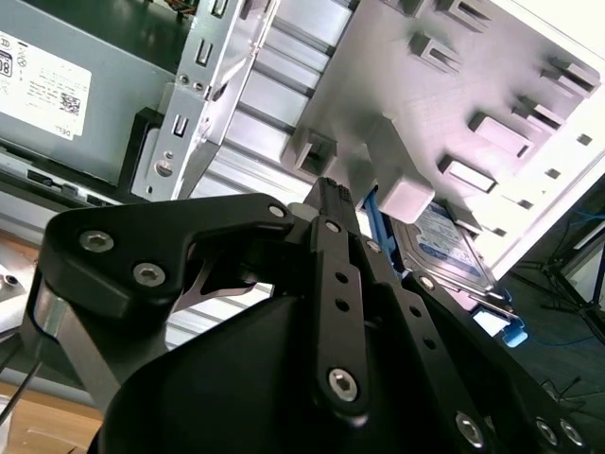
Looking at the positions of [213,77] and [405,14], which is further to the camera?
[405,14]

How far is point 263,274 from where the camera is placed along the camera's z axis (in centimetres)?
11.0

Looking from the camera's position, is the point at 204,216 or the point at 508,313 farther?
the point at 508,313

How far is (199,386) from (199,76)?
151mm

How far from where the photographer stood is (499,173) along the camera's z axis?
1.210 feet

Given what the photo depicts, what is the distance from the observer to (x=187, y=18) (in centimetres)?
30.9

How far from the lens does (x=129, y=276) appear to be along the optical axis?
70 mm

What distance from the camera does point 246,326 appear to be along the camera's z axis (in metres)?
0.076

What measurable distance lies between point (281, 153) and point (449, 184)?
173 millimetres

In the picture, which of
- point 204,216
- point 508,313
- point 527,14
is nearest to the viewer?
point 204,216

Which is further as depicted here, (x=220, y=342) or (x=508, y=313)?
(x=508, y=313)

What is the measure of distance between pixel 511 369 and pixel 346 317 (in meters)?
0.048

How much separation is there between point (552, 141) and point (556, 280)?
1156 millimetres

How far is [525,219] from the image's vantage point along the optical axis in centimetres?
40.6

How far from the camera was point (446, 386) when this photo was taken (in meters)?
0.073

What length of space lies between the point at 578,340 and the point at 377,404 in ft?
6.722

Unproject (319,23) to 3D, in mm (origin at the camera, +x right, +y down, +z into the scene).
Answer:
(15, -169, 311)

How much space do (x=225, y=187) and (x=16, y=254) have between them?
0.281 meters

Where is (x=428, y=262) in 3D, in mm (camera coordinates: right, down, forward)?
(92, 27, 270)

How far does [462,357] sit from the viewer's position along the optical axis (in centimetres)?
10.1

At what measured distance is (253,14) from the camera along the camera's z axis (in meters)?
0.201

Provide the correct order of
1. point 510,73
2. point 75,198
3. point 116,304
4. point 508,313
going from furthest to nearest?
point 510,73
point 508,313
point 75,198
point 116,304

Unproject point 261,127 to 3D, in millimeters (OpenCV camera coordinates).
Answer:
(-39, -94, 361)
